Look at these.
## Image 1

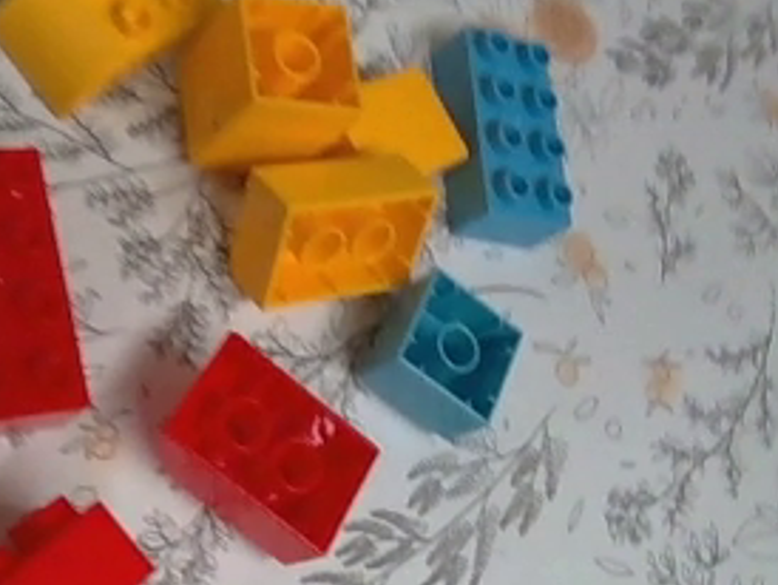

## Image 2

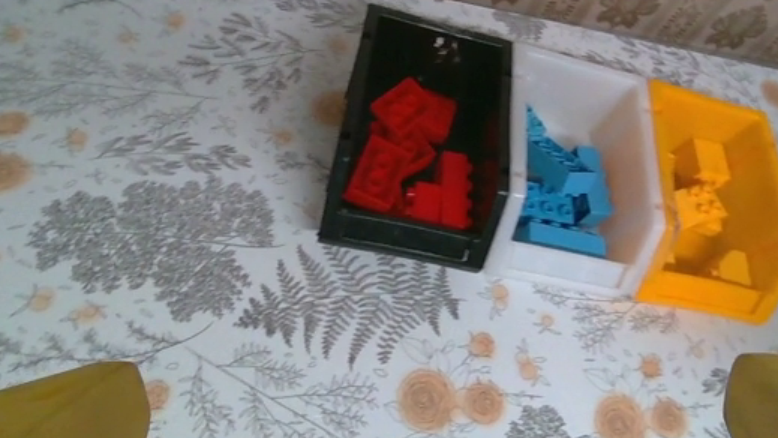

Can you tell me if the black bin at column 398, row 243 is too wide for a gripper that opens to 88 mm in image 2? Yes
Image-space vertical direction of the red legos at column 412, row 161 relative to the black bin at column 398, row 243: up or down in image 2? up
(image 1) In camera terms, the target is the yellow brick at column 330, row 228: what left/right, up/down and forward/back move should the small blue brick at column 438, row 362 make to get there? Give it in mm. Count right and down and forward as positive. (-29, -34, -11)
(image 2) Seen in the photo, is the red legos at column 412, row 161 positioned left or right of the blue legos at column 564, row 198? left
